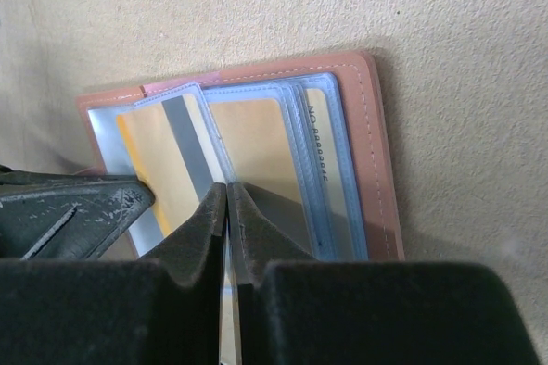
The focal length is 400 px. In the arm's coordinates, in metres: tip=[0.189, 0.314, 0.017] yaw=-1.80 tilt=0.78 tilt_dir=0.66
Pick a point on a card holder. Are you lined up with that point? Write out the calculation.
Card holder: pixel (381, 153)
Spot straight below the gripper: (249, 176)
Offset right in the picture ≈ 0.051 m
Offset up in the picture ≈ 0.029 m
Picture right, in the arm's axes = (cos(yaw), sin(yaw)) = (cos(-1.80), sin(-1.80)) = (-0.227, -0.974)
Picture up, in the arm's axes = (-sin(yaw), cos(yaw)) = (0.974, -0.227)
Move = offset right × picture right + offset up × picture up = 0.051 × (-0.227, -0.974) + 0.029 × (0.974, -0.227) = (0.017, -0.056) m
Target = tip + move = (0.189, 0.314) + (0.017, -0.056) = (0.206, 0.258) m
Distance to move = √(0.017² + (-0.056)²) = 0.059 m
Lined up (within 0.02 m)? 0.059 ≥ 0.02, so no
